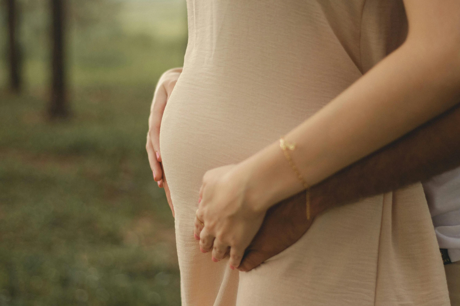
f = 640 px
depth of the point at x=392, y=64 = 68 cm
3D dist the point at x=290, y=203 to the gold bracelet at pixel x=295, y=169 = 5 cm
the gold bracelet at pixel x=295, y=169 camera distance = 70 cm
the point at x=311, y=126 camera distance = 70 cm
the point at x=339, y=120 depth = 69 cm
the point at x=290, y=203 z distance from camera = 72 cm
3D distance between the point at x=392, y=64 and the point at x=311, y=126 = 11 cm
